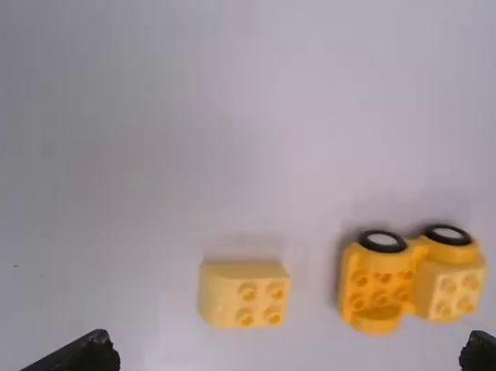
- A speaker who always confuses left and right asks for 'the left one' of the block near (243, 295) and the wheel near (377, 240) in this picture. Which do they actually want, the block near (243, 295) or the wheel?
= the wheel
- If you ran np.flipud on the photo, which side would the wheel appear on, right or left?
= right
